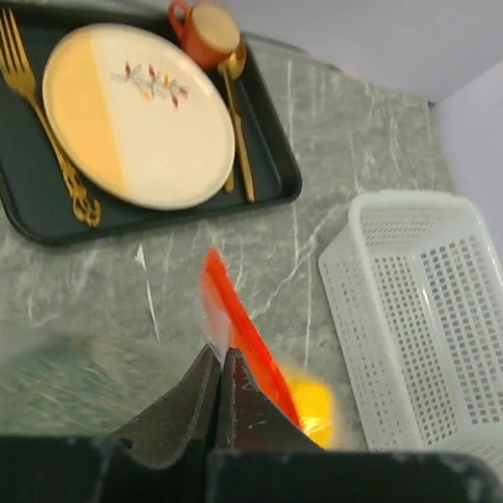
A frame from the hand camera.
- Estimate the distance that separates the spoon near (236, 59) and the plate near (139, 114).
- 163 millimeters
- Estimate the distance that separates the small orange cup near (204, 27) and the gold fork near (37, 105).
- 207 millimeters
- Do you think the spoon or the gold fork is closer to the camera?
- the gold fork
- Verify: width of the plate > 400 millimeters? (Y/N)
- N
